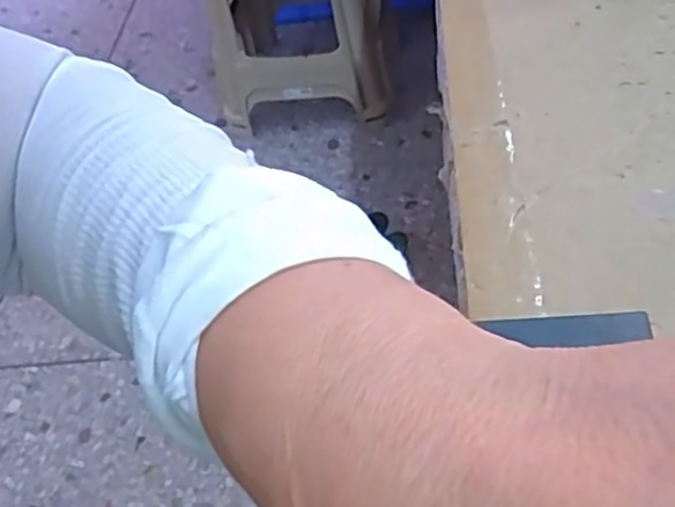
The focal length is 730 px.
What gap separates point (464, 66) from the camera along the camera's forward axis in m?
0.300

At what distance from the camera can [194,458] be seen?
1100 millimetres

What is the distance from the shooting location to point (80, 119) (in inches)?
8.88

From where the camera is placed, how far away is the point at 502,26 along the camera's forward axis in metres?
0.312

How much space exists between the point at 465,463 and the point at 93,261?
130 millimetres

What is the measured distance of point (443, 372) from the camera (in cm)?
11.6

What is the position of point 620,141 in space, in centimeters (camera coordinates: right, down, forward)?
(10.1, -3.9, 25.0)

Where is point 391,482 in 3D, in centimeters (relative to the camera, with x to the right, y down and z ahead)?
(0.8, 3.3, 10.5)

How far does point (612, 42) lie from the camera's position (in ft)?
0.956

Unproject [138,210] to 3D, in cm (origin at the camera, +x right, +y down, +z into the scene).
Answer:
(-4.9, -1.1, 19.1)

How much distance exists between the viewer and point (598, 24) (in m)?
0.304

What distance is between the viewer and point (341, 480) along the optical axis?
0.111 m

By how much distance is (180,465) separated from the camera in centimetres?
110.6
